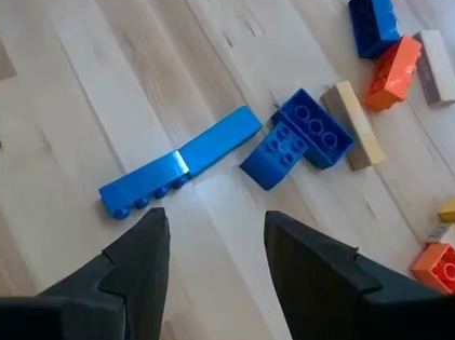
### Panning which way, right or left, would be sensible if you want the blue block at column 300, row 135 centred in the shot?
Right.

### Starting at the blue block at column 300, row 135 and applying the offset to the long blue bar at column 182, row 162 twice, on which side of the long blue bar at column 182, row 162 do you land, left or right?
Left.

